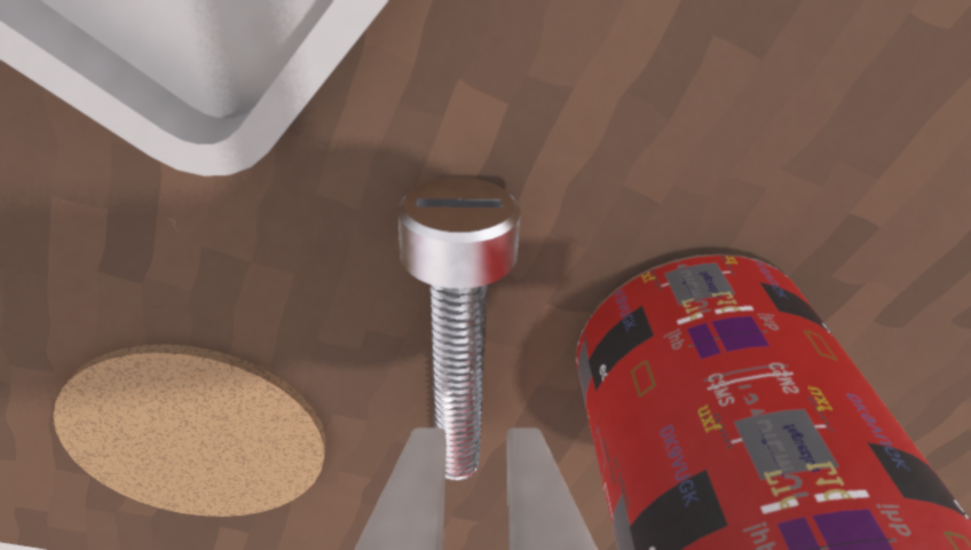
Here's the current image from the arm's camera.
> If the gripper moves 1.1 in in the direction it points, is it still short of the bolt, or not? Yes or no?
Yes.
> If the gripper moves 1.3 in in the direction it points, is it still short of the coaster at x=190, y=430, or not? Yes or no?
Yes.
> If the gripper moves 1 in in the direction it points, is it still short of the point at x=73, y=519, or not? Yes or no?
Yes.
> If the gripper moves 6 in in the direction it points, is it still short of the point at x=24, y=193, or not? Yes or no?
No.
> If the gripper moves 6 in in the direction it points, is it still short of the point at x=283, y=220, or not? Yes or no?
No.
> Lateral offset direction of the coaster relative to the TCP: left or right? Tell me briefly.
Measured against the claw, the coaster lies left.
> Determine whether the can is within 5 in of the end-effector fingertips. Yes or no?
Yes.
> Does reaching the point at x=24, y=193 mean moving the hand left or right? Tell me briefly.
The point at x=24, y=193 lies to the gripper's left.
